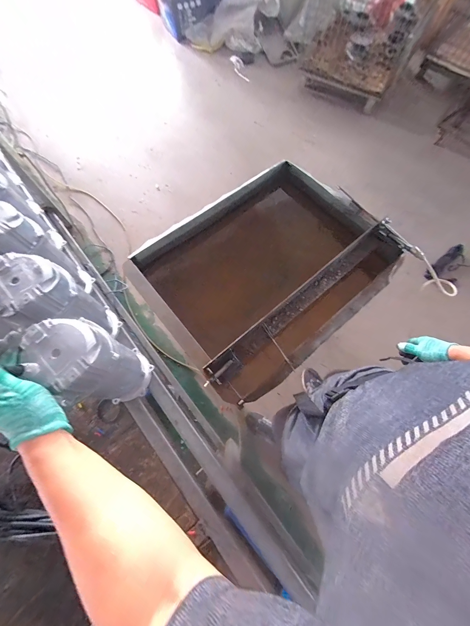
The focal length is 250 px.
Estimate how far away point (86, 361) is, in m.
0.462
